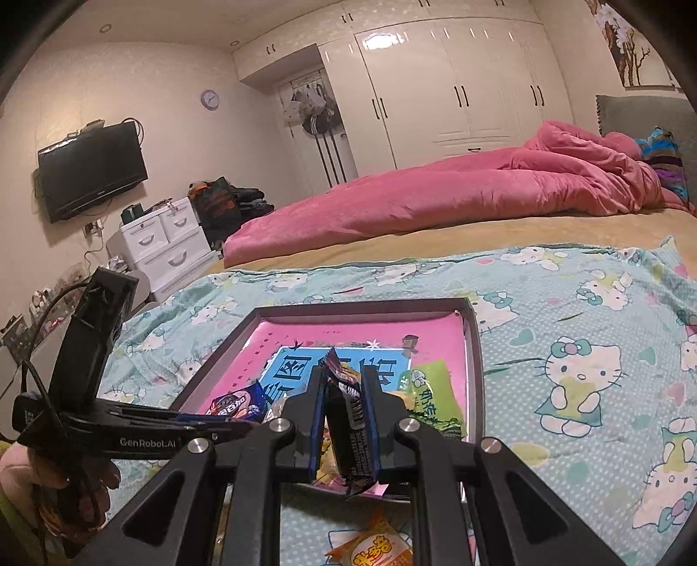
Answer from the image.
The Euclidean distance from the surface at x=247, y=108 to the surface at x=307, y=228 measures 278 centimetres.
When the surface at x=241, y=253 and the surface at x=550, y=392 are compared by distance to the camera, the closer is the surface at x=550, y=392.
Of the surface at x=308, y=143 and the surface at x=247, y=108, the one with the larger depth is the surface at x=308, y=143.
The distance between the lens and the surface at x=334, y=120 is 266 centimetres.
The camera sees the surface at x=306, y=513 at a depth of 15 centimetres.
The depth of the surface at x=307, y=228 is 67 centimetres.
